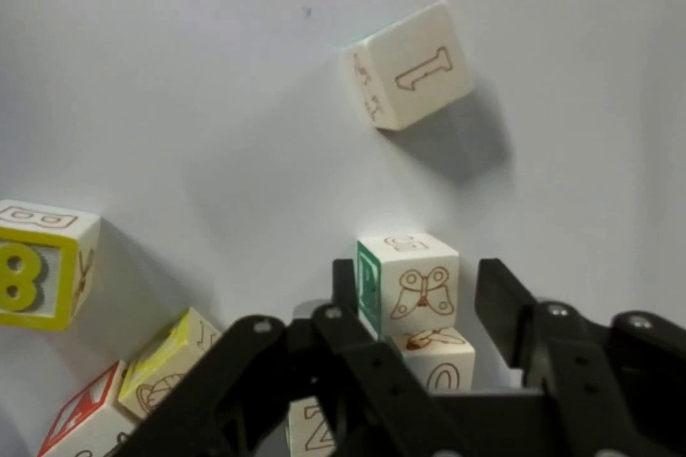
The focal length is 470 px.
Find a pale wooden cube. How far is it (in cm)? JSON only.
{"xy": [25, 242], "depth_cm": 13.5}
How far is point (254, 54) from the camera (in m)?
0.163
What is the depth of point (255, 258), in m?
0.182
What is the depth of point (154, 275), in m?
0.175
